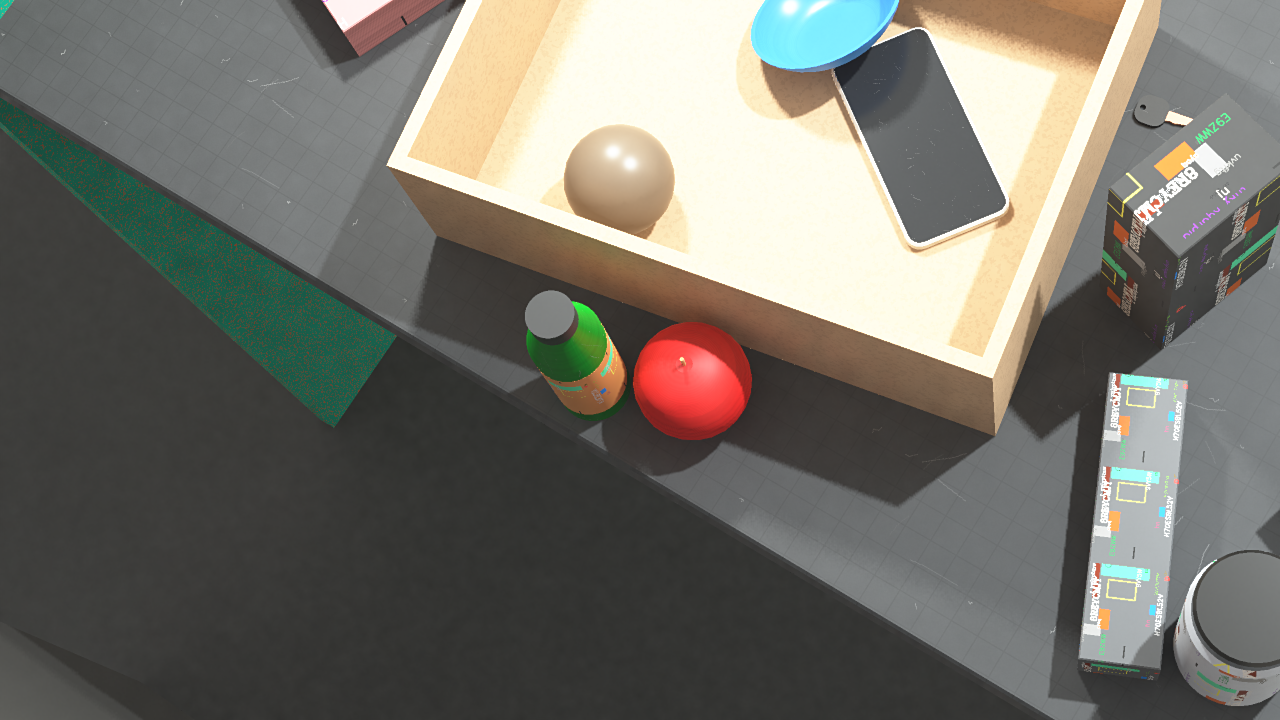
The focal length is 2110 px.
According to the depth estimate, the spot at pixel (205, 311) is 2.02 metres from the camera.
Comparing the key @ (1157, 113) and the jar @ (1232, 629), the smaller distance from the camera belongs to the jar.
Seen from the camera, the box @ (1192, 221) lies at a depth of 1.17 metres.
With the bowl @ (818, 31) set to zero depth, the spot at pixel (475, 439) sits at 0.93 metres.
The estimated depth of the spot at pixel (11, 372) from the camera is 2.48 metres.
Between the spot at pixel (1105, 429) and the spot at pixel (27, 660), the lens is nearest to the spot at pixel (1105, 429).
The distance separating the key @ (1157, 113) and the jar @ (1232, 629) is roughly 0.38 metres.
